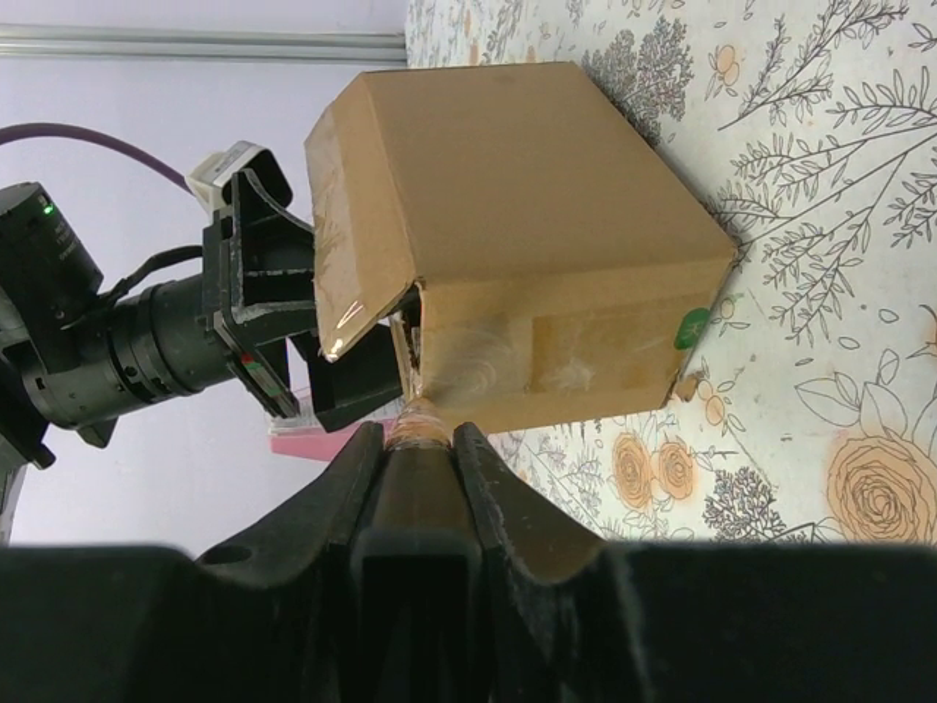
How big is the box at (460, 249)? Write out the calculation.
True size: about 16.0 cm
Edge pixels: (314, 259), (723, 233)
Size in the image = sqrt((723 - 314)^2 + (259 - 233)^2) = 410 px
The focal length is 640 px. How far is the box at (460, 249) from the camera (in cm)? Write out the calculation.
Depth = focal length * true size / size in the image = 640 * 16.0 / 410 = 25.0 cm
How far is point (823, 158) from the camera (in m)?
0.197
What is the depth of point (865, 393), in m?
0.187
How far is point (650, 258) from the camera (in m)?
0.225
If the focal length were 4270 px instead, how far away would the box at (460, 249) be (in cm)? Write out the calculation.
Depth = focal length * true size / size in the image = 4270 * 16.0 / 410 = 166.6 cm
